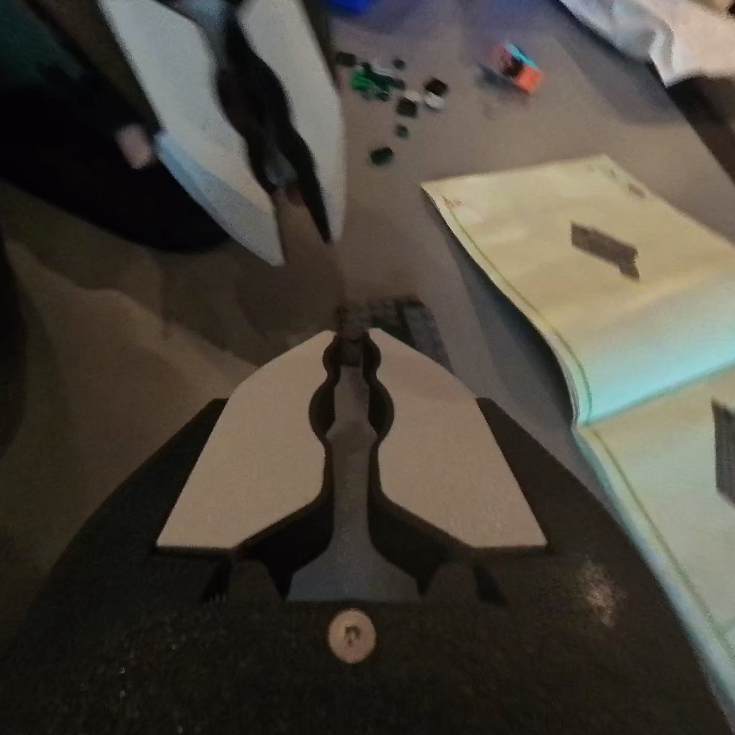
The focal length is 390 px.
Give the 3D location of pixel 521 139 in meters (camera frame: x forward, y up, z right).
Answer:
(0.326, 0.189, 0.125)

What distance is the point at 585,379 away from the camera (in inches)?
8.11

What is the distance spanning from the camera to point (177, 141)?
126 millimetres

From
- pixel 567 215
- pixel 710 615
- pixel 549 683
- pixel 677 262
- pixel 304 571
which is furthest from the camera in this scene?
pixel 567 215

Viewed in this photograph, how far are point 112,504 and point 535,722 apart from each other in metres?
0.070

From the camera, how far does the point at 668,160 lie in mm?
348

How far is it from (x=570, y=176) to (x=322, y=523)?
0.341 m

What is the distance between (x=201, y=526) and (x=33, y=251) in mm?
225

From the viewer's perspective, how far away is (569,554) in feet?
0.212

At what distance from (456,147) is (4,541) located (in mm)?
357

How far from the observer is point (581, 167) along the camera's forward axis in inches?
12.55

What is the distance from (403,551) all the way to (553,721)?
1.26 inches

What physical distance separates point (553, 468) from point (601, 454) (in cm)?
15.3

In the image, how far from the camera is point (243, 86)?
0.168 m

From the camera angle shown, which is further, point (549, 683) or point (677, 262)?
point (677, 262)

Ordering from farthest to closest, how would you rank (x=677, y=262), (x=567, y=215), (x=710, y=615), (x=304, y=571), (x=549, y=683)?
(x=567, y=215), (x=677, y=262), (x=710, y=615), (x=304, y=571), (x=549, y=683)

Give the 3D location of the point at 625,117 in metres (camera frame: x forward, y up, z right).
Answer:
(0.368, 0.231, 0.235)

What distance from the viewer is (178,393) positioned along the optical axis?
0.186 meters

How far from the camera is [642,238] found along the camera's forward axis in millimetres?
275

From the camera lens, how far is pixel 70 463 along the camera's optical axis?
16.5cm

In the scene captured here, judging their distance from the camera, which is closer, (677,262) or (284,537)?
(284,537)

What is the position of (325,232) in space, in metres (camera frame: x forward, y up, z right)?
(0.161, 0.056, -0.018)
